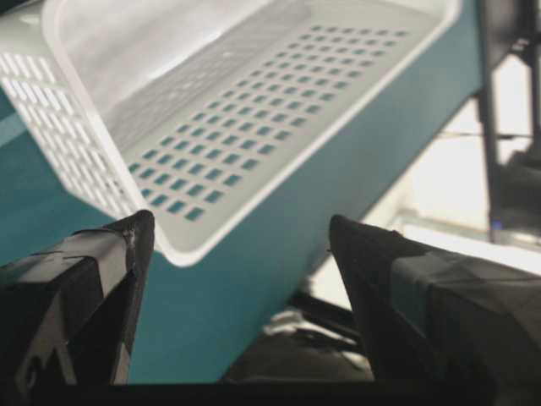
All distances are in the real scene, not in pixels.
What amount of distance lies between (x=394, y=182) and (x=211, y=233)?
402 millimetres

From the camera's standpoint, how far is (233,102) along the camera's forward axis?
387mm

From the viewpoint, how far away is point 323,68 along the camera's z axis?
1.285 ft

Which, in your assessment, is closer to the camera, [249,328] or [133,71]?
[133,71]

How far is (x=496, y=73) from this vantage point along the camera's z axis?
768 millimetres

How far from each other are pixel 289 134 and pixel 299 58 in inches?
4.04

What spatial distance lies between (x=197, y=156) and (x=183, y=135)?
0.032 m

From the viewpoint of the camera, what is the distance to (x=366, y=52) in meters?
0.391

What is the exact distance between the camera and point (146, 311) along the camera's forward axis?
41.2 centimetres

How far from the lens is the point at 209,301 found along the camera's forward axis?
1.502 feet

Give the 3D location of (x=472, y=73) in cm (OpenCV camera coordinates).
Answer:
(28.6, -17.0, 72.2)

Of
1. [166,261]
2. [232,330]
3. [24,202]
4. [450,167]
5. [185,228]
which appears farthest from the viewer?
[450,167]

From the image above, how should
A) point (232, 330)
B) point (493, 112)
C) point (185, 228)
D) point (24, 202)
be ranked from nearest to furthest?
1. point (185, 228)
2. point (24, 202)
3. point (232, 330)
4. point (493, 112)

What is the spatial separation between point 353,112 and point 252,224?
6.73 inches

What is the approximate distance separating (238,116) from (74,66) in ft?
0.359

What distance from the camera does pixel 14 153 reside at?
32.0cm

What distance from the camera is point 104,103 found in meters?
0.352

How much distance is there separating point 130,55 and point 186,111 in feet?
0.186

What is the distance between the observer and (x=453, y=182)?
77.92 inches

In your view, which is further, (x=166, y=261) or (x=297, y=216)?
(x=297, y=216)

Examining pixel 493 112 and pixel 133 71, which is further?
pixel 493 112

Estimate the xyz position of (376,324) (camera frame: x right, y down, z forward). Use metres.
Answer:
(0.029, 0.032, 0.136)

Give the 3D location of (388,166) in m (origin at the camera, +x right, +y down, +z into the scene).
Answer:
(0.147, -0.038, 0.621)
